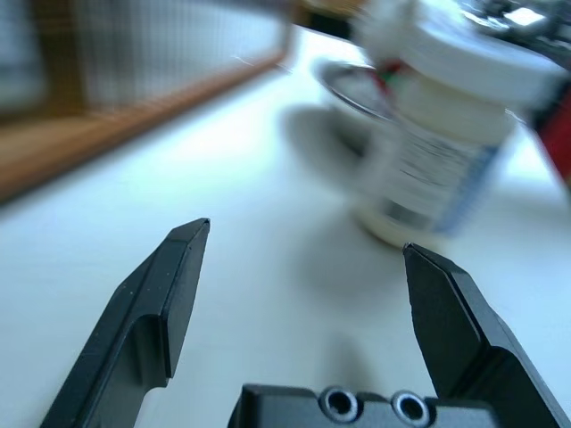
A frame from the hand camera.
From the look of it, the spot at pixel (202,123) is 272 millimetres from the camera.
From the spot at pixel (28,183) to the spot at pixel (417,251) it is 189 millimetres.
From the look of it, the spot at pixel (275,65) is 396 millimetres from the camera.
From the viewpoint of this photo, the spot at pixel (484,302) is 78 millimetres away.
The camera is separated from the spot at pixel (72,175) by 196 millimetres.
